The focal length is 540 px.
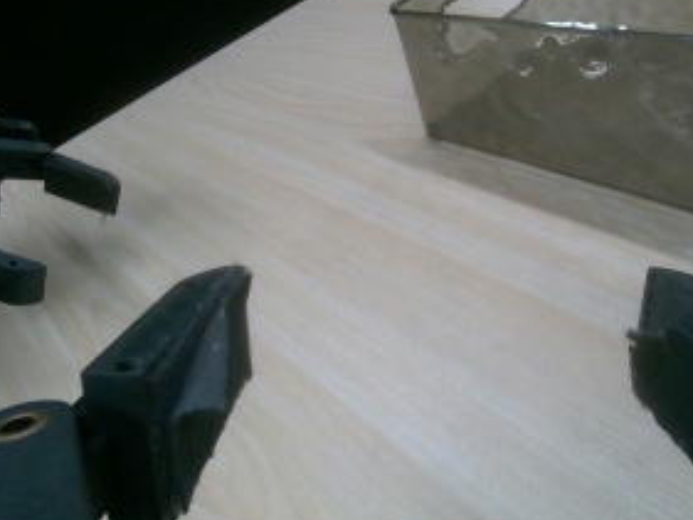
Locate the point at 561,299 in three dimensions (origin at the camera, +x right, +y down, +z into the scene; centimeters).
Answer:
(8.5, 1.6, 20.7)

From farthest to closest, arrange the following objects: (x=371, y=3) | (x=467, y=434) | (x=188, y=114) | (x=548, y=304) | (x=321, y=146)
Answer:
(x=371, y=3) > (x=188, y=114) > (x=321, y=146) > (x=548, y=304) > (x=467, y=434)

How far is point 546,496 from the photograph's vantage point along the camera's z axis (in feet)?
0.520

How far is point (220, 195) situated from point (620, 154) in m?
0.232

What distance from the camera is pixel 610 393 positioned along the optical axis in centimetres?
17.3

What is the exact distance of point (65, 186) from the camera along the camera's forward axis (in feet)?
1.026

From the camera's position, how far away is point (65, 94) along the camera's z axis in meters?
0.947

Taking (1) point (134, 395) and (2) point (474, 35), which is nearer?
(1) point (134, 395)

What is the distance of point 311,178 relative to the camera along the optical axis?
1.069 ft

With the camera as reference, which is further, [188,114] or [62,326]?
[188,114]

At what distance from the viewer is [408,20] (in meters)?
0.258

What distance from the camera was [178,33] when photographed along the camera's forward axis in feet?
3.447

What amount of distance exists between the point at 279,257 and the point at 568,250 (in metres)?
0.142

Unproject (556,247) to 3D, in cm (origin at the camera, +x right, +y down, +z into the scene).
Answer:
(9.1, -0.5, 22.6)

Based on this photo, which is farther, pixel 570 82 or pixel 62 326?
pixel 62 326

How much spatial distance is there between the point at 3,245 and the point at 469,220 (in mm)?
322

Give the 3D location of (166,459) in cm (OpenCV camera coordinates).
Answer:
(-2.2, 2.5, 7.0)

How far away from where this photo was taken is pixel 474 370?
0.197 m

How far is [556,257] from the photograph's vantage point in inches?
8.74

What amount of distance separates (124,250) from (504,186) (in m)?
0.226

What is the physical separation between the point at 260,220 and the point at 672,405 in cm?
25.4

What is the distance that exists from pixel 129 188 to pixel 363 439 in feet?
0.914

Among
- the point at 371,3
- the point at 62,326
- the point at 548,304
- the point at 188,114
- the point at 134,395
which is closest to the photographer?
the point at 134,395
